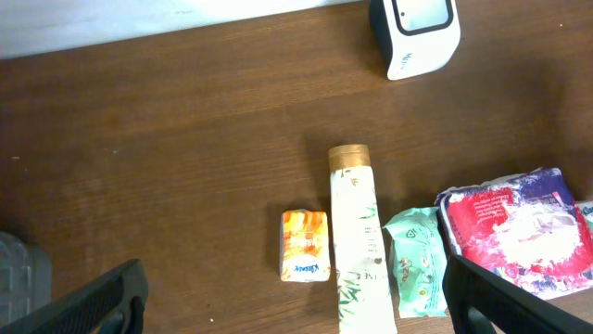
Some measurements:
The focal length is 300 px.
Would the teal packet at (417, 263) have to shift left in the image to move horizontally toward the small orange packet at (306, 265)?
yes
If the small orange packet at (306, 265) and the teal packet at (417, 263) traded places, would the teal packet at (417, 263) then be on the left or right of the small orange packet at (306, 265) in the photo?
left
